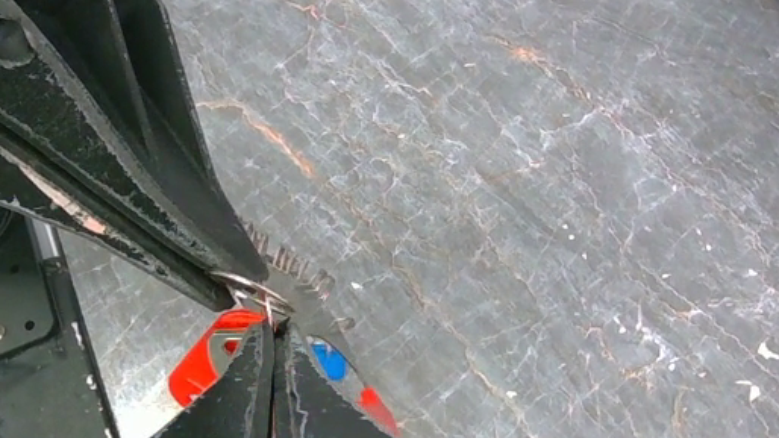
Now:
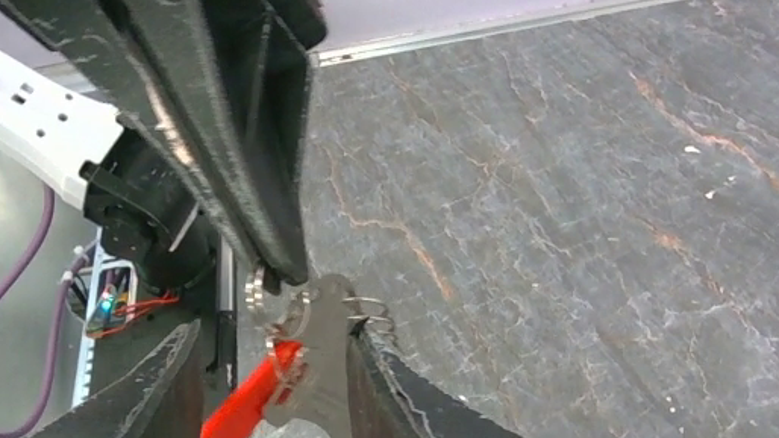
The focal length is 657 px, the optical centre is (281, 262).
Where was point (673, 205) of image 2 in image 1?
[521, 13]
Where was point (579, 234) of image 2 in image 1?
[434, 66]
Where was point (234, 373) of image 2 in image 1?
[82, 332]
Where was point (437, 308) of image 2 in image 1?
[301, 189]
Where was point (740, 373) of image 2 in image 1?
[625, 180]
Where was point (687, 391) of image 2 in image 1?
[580, 213]
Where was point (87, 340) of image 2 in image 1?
out of view
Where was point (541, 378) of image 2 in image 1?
[434, 239]
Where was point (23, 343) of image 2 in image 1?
out of view
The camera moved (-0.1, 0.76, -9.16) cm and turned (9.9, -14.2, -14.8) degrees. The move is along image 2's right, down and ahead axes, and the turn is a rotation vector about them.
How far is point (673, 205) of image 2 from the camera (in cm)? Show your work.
Match in image 1: (521, 13)
Lens distortion: small
Without the rotation = (521, 13) rotated by (-9.9, 14.2, 14.8) degrees = (761, 207)
Parallax in x = 761 − 673 = 88 px
Pixels from centre = 761 − 281 = 480 px
Depth = (focal length × move right − pixels from centre × move ahead) ÷ parallax = (657 × (-0.1) − 480 × (-9.16)) ÷ 88 = (-65.7 − (-4396.8)) ÷ 88 = 4331.1 ÷ 88 = 49.2 cm
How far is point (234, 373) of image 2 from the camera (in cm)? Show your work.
Match in image 1: (82, 332)
Lens distortion: small
Without the rotation = (82, 332) rotated by (-9.9, 14.2, 14.8) degrees = (221, 411)
Parallax in y = 411 − 373 = 38 px
Pixels from centre = 411 − 262 = 149 px
Depth = (focal length × move down − pixels from centre × move ahead) ÷ parallax = (657 × 0.76 − 149 × (-9.16)) ÷ 38 = (499.32 − (-1364.84)) ÷ 38 = 1864.16 ÷ 38 = 49.1 cm
